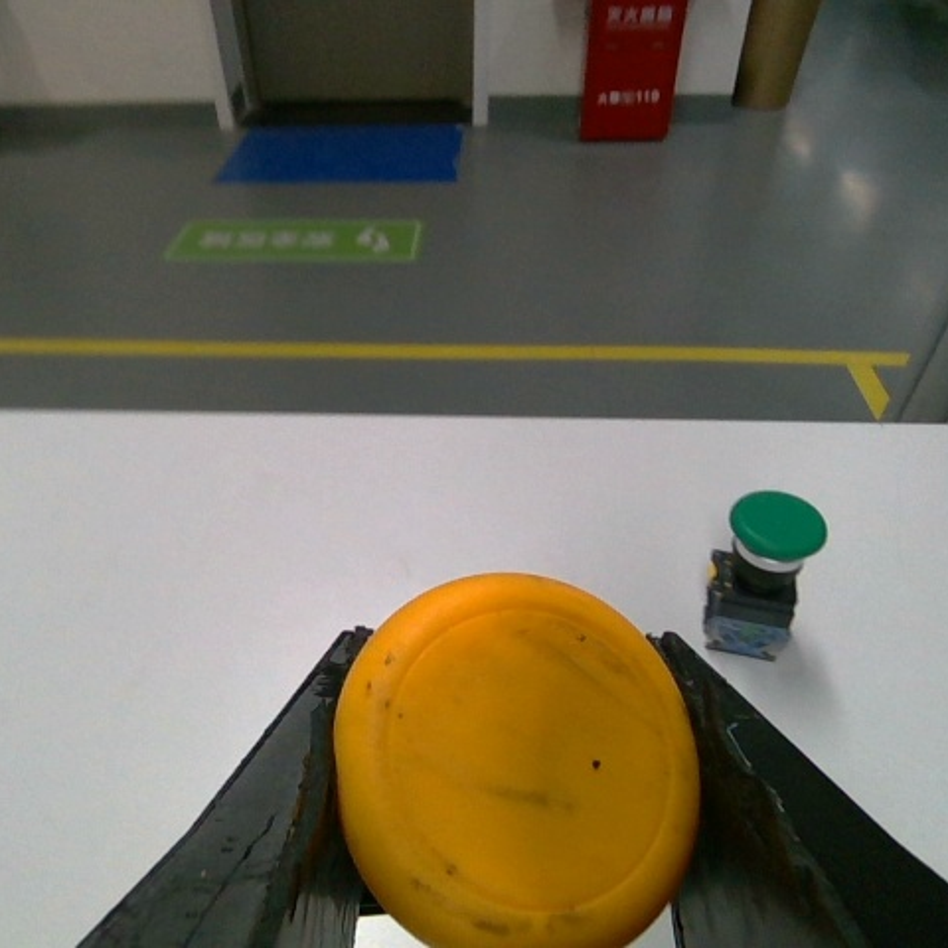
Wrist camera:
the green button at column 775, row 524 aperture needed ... 0.04 m.
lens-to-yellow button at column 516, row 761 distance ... 0.07 m.
